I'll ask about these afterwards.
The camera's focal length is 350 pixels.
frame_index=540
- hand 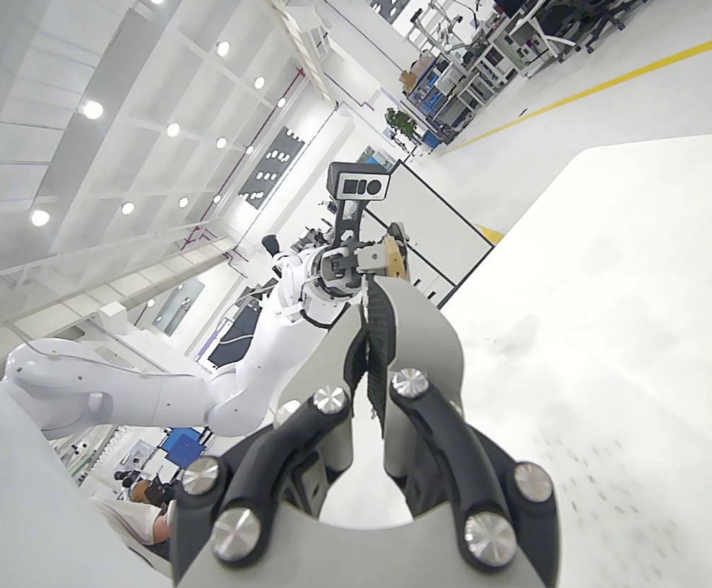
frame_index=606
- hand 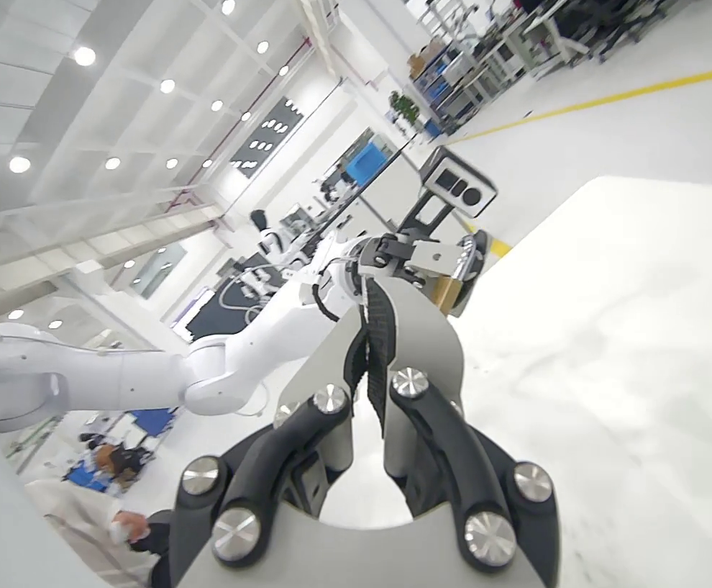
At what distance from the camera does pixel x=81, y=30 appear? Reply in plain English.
The camera depth at pixel x=81, y=30 is 2.83 m.
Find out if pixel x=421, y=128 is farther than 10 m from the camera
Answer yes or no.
no
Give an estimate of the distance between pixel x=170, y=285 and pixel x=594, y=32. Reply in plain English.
The distance of pixel x=170, y=285 from pixel x=594, y=32 is about 6.88 m.
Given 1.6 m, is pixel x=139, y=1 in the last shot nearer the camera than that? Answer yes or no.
no
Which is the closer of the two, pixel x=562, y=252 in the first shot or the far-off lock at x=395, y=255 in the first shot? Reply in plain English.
Of the two, pixel x=562, y=252 in the first shot and the far-off lock at x=395, y=255 in the first shot, the one nearest the camera is the far-off lock at x=395, y=255 in the first shot.
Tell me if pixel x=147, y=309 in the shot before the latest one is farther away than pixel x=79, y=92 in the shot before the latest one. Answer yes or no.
yes
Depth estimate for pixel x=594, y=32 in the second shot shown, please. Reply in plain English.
In camera coordinates, pixel x=594, y=32 in the second shot shown has a depth of 3.40 m.
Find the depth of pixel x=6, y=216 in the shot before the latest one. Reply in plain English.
Along the camera's viewing axis, pixel x=6, y=216 in the shot before the latest one is 3.20 m out.
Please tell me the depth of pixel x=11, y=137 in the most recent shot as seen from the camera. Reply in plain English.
The camera sees pixel x=11, y=137 in the most recent shot at a depth of 3.02 m.
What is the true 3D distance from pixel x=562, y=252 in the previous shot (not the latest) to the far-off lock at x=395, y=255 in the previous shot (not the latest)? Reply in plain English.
Going straight from pixel x=562, y=252 in the previous shot (not the latest) to the far-off lock at x=395, y=255 in the previous shot (not the latest) covers 0.30 m.
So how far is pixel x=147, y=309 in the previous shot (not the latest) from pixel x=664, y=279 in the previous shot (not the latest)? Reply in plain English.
The vector from pixel x=147, y=309 in the previous shot (not the latest) to pixel x=664, y=279 in the previous shot (not the latest) has a length of 7.08 m.
